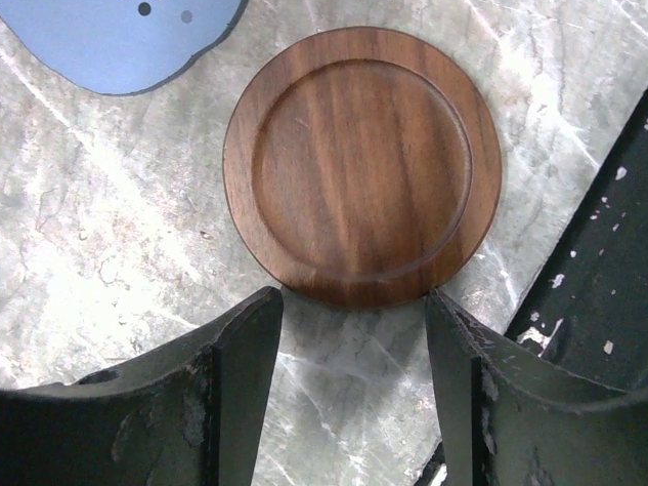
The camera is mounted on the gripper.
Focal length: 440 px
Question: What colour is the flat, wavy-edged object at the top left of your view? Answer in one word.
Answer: Blue

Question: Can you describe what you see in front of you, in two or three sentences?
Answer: A round wooden disc with a raised rim lies on a grey, marble-patterned surface, just beyond my two gripper fingers. Part of a flat object with a wavy edge and small dots is visible at the top left. Along the right side is a dark area with pale specks.

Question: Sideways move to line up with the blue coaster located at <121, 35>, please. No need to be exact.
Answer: 8 cm left.

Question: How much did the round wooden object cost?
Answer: I can't tell its price from the photo.

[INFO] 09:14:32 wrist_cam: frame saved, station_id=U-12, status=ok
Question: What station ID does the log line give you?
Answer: U-12

